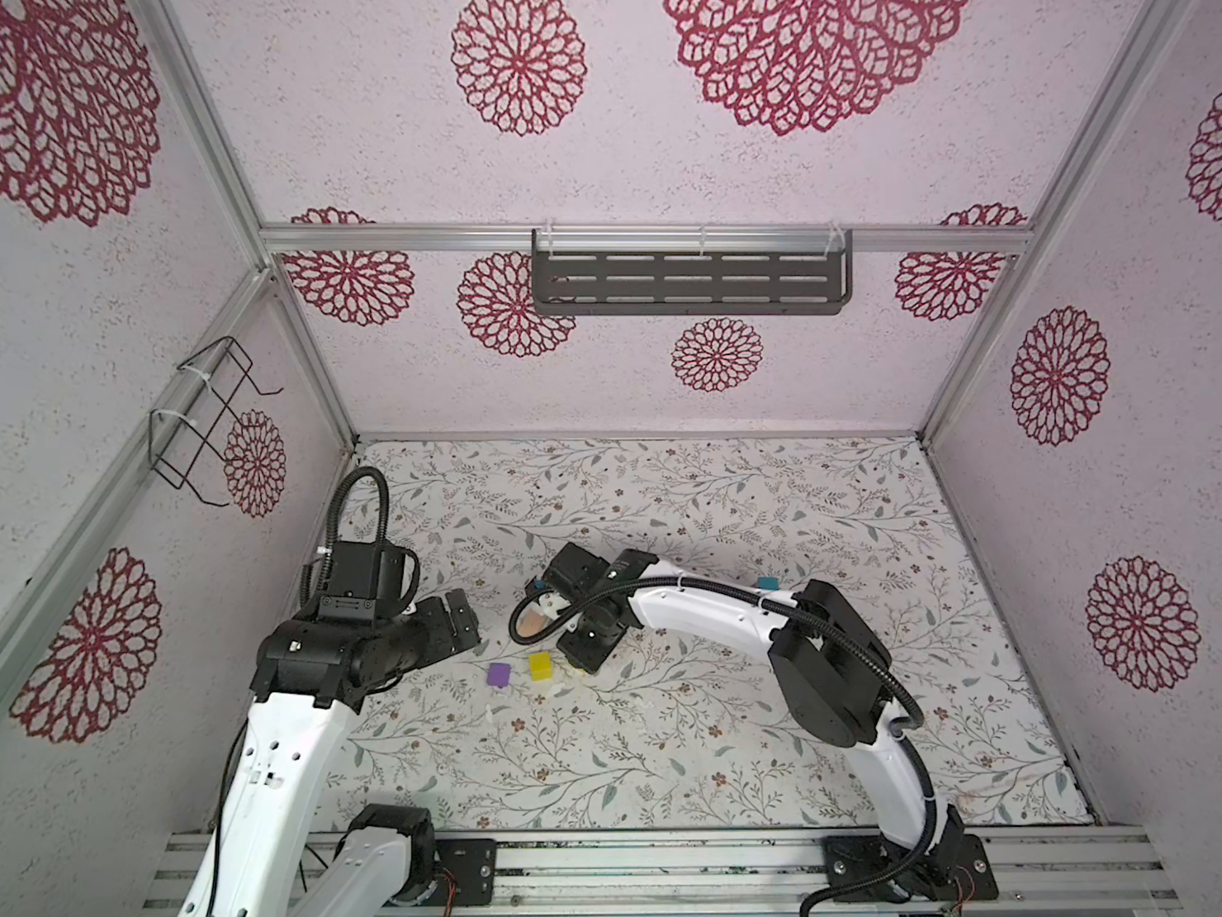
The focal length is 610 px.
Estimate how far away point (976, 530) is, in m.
1.147
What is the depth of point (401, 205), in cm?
92.0
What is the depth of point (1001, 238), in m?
0.952
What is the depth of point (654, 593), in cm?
64.7
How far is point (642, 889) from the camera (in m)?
0.747
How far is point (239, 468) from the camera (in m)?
0.929
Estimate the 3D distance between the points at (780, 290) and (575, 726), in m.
0.723
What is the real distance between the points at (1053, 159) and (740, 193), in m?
0.440
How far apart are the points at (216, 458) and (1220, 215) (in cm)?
123.0
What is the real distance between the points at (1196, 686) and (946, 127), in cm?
77.5
